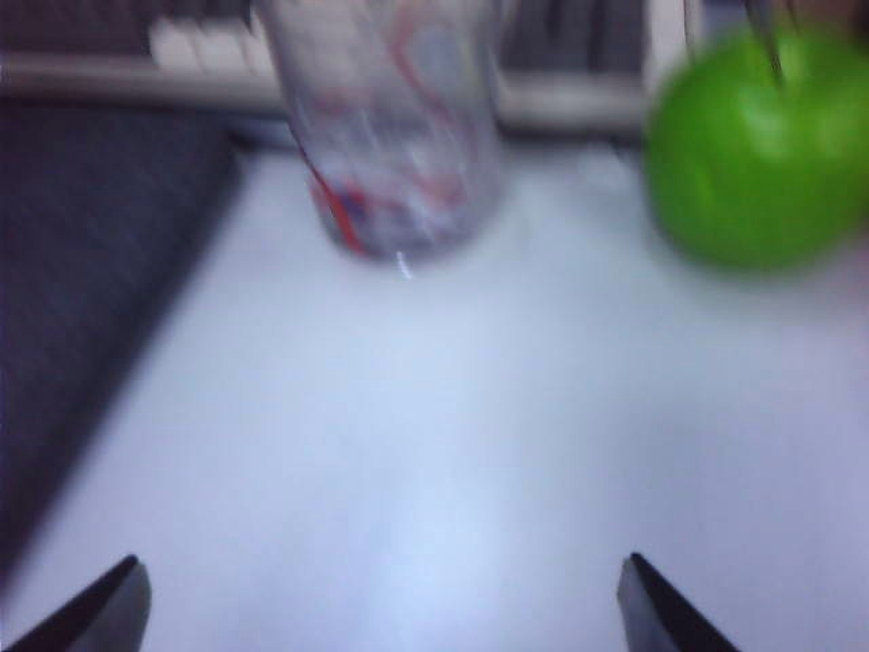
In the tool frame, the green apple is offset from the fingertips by 10 cm right, 3 cm up and 13 cm forward.
